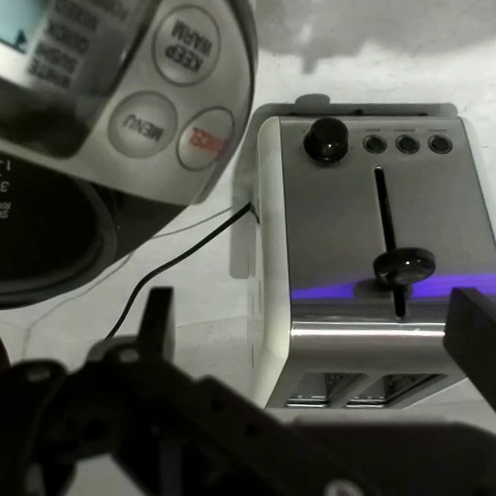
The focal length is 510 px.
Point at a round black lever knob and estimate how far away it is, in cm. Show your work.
Location: (404, 266)
Edges: (374, 270), (434, 263)
Size in the image = √((434 - 374)² + (270 - 263)²) = 60 px
True size ≈ 3.1 cm
Distance from the camera = focal length · true size / size in the image = 510 · 3.1 / 60 = 26.4 cm
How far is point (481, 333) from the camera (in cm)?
13.9
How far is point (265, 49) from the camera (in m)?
0.331
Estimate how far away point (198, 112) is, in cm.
14.5
